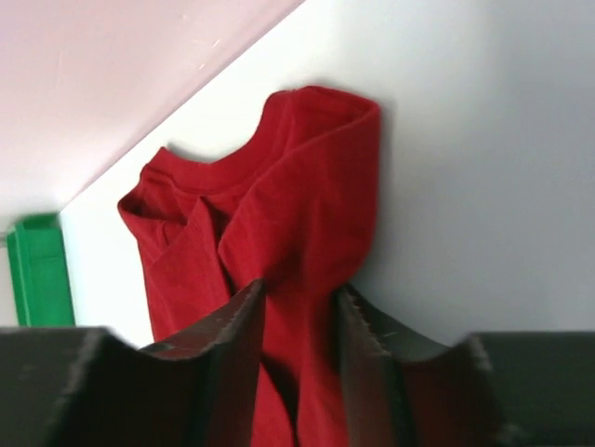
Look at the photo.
distance camera to the spot at <477, 304>	13 centimeters
the spot at <178, 190>/the spot at <343, 241> closer to camera	the spot at <343, 241>
depth at the spot at <304, 248>	16 centimeters
the spot at <479, 262> distance to camera	13 centimeters
